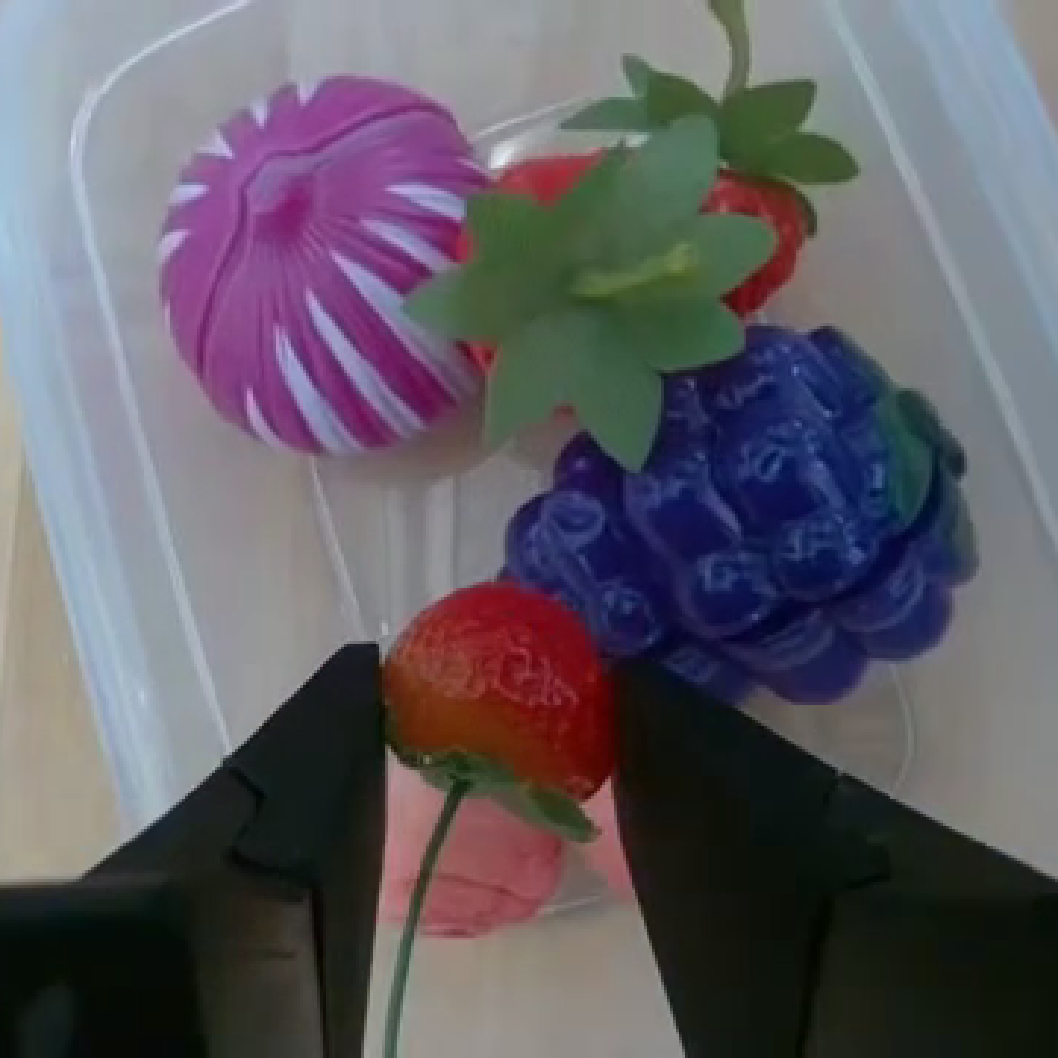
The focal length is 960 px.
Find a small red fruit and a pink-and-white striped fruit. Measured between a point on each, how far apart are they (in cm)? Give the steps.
Small red fruit: at (498, 683), depth ≈ 9.5 cm
Pink-and-white striped fruit: at (312, 257), depth ≈ 12.3 cm
Gap across the image ≈ 5.5 cm
Depth gap = 12.3 − 9.5 = 2.8 cm
Straight-line distance = √(gap across the image² + depth gap²) = √(5.5² + 2.8²) = 6.2 cm
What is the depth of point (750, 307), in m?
0.131
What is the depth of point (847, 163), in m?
0.129
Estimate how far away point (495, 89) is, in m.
0.168
